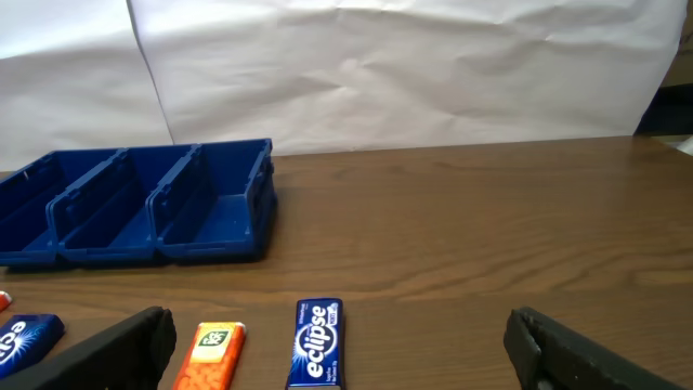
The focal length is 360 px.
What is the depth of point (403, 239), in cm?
40.2
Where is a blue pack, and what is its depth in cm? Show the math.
Location: (316, 343)
Edge pixels: (295, 343), (342, 343)
Size in pixels = 342 − 295 = 47 px
Real size ≈ 3.5 cm
Depth = focal length × real size / size in pixels = 360 × 3.5 / 47 = 26.8 cm
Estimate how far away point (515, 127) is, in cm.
62.0
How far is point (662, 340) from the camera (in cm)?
27.6
